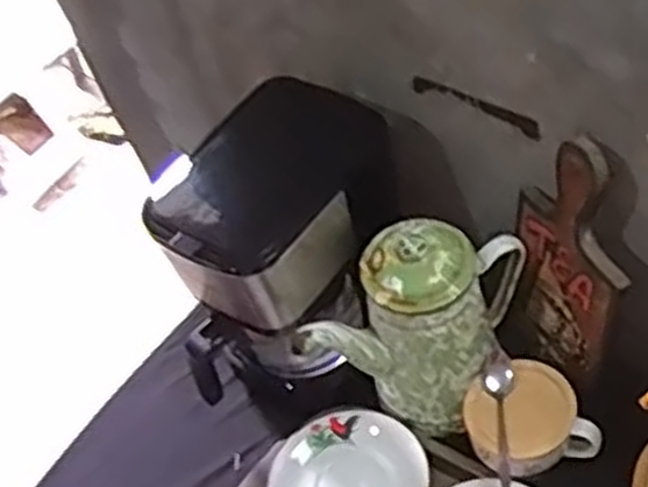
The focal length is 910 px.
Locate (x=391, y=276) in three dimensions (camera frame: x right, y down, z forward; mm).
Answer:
(55, 27, 729)

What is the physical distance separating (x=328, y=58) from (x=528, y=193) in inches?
8.36

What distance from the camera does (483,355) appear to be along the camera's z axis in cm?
79.6

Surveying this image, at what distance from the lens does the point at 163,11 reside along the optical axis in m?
0.897

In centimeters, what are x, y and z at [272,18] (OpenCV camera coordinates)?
(-3.9, -19.1, 83.1)

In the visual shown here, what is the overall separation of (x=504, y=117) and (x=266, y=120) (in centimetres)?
19.6

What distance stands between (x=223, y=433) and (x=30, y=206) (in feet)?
4.525

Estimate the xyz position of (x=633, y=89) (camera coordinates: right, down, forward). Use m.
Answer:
(0.219, -0.110, 0.632)

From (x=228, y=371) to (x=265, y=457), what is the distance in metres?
0.105

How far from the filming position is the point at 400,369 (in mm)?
783

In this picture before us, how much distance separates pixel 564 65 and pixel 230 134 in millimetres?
279

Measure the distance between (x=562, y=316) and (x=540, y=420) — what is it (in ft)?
0.311

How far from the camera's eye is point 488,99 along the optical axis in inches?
28.96

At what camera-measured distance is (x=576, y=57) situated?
0.644 m

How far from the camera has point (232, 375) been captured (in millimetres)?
911

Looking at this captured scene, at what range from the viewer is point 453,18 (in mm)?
693

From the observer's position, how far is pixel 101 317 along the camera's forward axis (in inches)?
83.96

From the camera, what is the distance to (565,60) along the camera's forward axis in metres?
0.654
